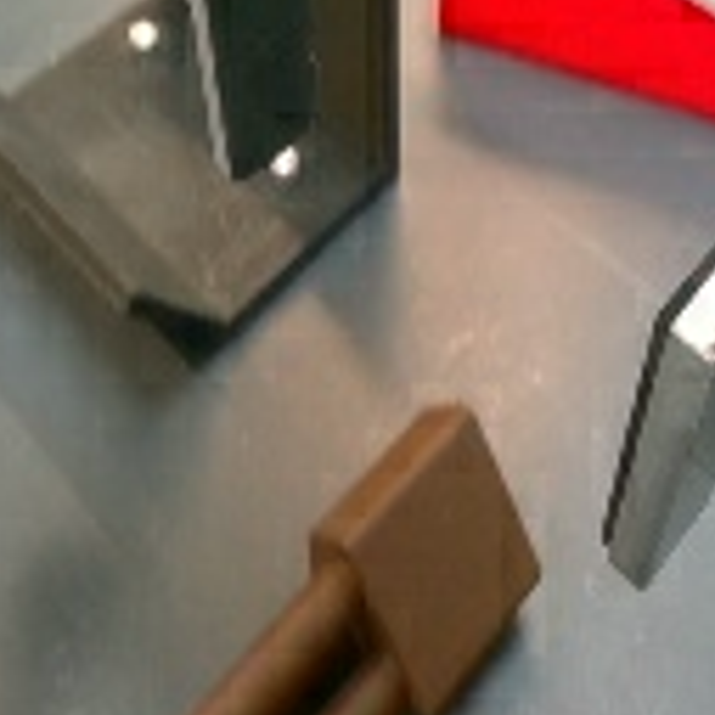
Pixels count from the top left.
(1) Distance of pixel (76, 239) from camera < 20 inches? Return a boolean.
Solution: True
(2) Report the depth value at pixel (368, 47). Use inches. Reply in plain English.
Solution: The depth of pixel (368, 47) is 10.9 inches.
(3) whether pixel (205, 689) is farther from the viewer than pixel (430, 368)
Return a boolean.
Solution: False
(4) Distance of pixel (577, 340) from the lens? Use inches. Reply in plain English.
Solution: Pixel (577, 340) has a depth from the camera of 10.5 inches.
